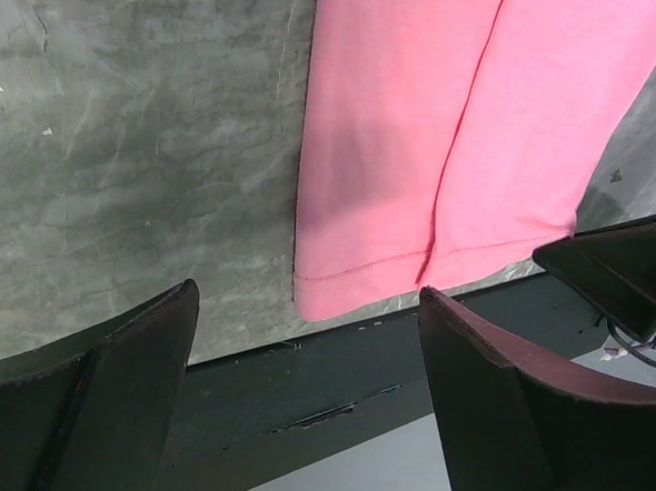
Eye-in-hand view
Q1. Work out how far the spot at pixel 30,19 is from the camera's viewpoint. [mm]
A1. It's roughly 115 millimeters from the lens.

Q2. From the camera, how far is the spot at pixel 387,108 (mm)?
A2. 181 millimeters.

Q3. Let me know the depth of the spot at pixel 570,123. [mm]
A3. The depth is 242 millimeters.

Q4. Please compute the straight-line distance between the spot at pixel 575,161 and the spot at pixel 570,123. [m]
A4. About 0.025 meters apart.

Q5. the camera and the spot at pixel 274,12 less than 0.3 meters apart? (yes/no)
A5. Yes

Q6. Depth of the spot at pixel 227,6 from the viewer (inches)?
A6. About 5.3 inches from the camera.

